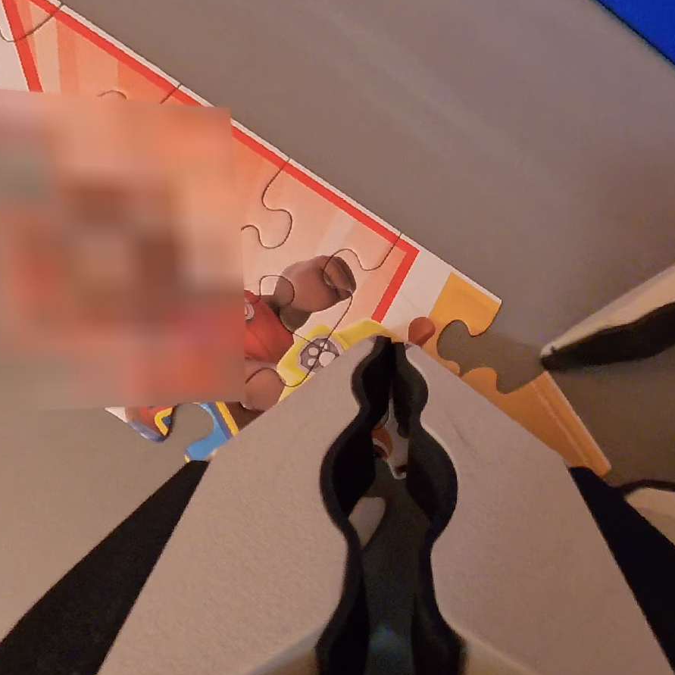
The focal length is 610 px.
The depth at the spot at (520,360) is 16 centimeters.
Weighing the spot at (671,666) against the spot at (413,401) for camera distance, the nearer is the spot at (671,666).
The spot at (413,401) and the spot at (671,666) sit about 7 centimeters from each other.
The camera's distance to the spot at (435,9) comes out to 19 centimeters.
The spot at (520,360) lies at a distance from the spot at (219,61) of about 11 centimeters.
